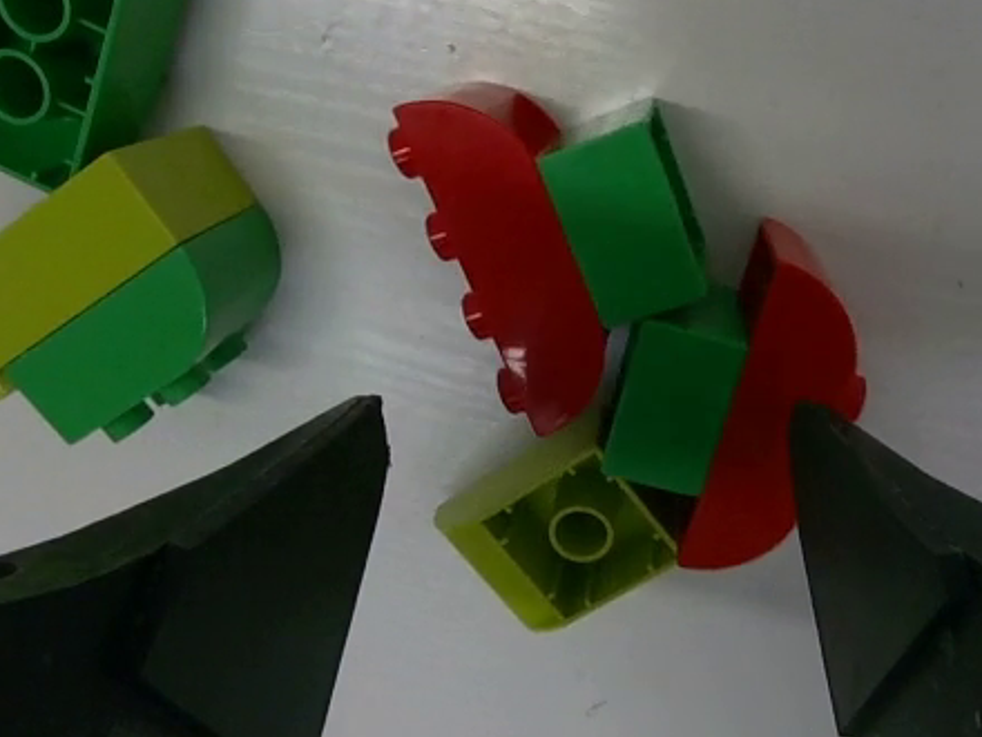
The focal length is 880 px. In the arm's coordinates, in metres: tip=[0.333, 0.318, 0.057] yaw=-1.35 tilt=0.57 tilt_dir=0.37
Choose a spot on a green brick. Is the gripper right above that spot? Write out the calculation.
Green brick: at (684, 358)
Going straight down, the gripper lands at: (589, 402)
Error right in the image ≈ 0.016 m
Error up in the image ≈ 0.009 m
Image right, in the arm's axes = (cos(yaw), sin(yaw)) = (cos(-1.35), sin(-1.35)) = (0.219, -0.976)
Image up, in the arm's axes = (-sin(yaw), cos(yaw)) = (0.976, 0.219)
Move = error right × image right + error up × image up = 0.016 × (0.219, -0.976) + 0.009 × (0.976, 0.219) = (0.012, -0.014) m
New position = tip + move = (0.333, 0.318) + (0.012, -0.014) = (0.345, 0.304) m
Distance to move = √(0.012² + (-0.014)²) = 0.018 m
Lined up (within 0.02 m)? 0.018 < 0.02, so yes
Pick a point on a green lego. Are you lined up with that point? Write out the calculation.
Green lego: at (59, 1)
Going straight down, the gripper lands at: (589, 402)
Error right in the image ≈ -0.096 m
Error up in the image ≈ 0.069 m
Image right, in the arm's axes = (cos(yaw), sin(yaw)) = (cos(-1.35), sin(-1.35)) = (0.219, -0.976)
Image up, in the arm's axes = (-sin(yaw), cos(yaw)) = (0.976, 0.219)
Move = error right × image right + error up × image up = -0.096 × (0.219, -0.976) + 0.069 × (0.976, 0.219) = (0.046, 0.109) m
New position = tip + move = (0.333, 0.318) + (0.046, 0.109) = (0.379, 0.427) m
Distance to move = √(0.046² + 0.109²) = 0.118 m
Lined up (within 0.02 m)? 0.118 ≥ 0.02, so no
